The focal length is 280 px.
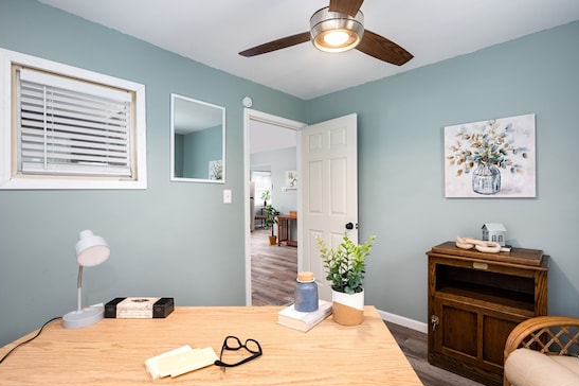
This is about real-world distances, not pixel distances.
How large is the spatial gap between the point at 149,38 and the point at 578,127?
3113mm

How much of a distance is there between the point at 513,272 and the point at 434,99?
60.8 inches

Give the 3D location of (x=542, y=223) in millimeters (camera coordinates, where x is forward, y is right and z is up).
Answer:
(1987, 1839, -218)

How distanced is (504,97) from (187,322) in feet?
8.69

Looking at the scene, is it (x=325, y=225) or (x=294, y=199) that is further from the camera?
(x=294, y=199)

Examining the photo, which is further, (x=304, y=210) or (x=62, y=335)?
(x=304, y=210)

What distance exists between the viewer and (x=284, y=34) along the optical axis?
205 centimetres

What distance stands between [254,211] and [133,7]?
7328 millimetres

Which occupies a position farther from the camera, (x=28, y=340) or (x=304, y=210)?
(x=304, y=210)

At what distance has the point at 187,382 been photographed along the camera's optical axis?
83cm

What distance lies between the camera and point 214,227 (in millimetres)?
2571

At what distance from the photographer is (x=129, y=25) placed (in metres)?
1.97

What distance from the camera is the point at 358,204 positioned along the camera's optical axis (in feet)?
9.85

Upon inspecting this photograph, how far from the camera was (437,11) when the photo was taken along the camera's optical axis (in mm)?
1754

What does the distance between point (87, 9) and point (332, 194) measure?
2458 mm

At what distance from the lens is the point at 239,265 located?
274 cm

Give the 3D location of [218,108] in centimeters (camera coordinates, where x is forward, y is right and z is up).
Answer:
(261, -65, 78)

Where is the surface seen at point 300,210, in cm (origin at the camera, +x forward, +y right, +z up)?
(345, 14, -21)

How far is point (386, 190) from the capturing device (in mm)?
2803

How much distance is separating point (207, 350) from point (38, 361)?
55 cm

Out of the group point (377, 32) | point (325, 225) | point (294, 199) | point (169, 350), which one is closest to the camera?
point (169, 350)

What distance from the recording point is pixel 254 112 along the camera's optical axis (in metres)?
2.90

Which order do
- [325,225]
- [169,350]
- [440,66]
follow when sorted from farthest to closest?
[325,225] → [440,66] → [169,350]
